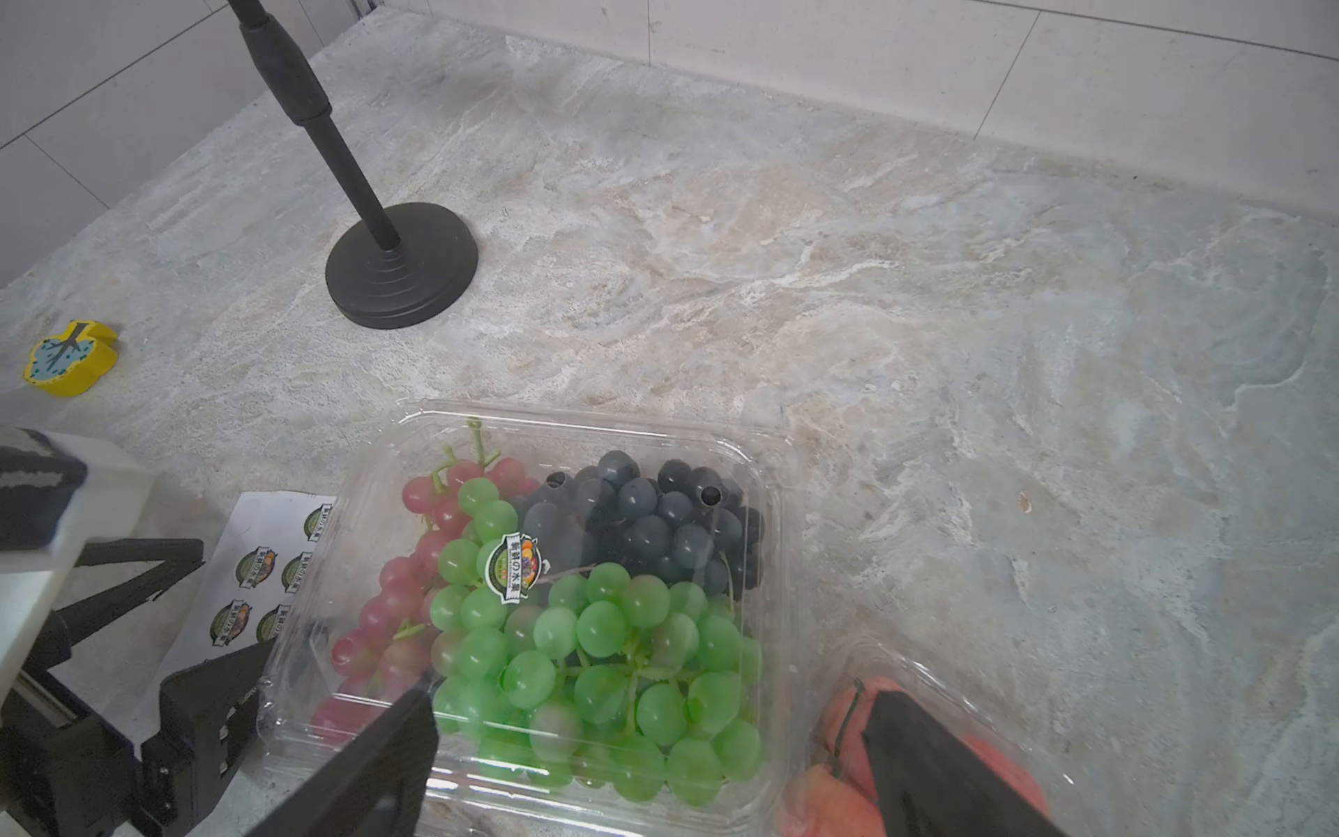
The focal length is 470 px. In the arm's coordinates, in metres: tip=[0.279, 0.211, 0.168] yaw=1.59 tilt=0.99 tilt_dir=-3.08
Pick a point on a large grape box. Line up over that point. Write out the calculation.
Large grape box: pixel (597, 617)
Going straight down, the gripper lands at: (667, 722)
Gap right in the image ≈ -0.025 m
Gap up in the image ≈ 0.032 m
Image right, in the arm's axes = (cos(yaw), sin(yaw)) = (cos(1.59), sin(1.59)) = (-0.019, 1.000)
Image up, in the arm's axes = (-sin(yaw), cos(yaw)) = (-1.000, -0.019)
Move = gap right · image right + gap up · image up = -0.025 · (-0.019, 1.000) + 0.032 · (-1.000, -0.019) = (-0.032, -0.026) m
New position = tip + move = (0.279, 0.211) + (-0.032, -0.026) = (0.247, 0.185) m
Distance to move = √((-0.032)² + (-0.026)²) = 0.041 m
Lined up before moving (within 0.02 m)? 0.041 ≥ 0.02, so no
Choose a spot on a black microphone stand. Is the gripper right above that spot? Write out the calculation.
Black microphone stand: pixel (402, 263)
Going straight down, the gripper lands at: (667, 722)
Gap right in the image ≈ -0.200 m
Gap up in the image ≈ 0.285 m
Image right, in the arm's axes = (cos(yaw), sin(yaw)) = (cos(1.59), sin(1.59)) = (-0.019, 1.000)
Image up, in the arm's axes = (-sin(yaw), cos(yaw)) = (-1.000, -0.019)
Move = gap right · image right + gap up · image up = -0.200 · (-0.019, 1.000) + 0.285 · (-1.000, -0.019) = (-0.281, -0.205) m
New position = tip + move = (0.279, 0.211) + (-0.281, -0.205) = (-0.002, 0.006) m
Distance to move = √((-0.281)² + (-0.205)²) = 0.348 m
Lined up (within 0.02 m)? 0.348 ≥ 0.02, so no
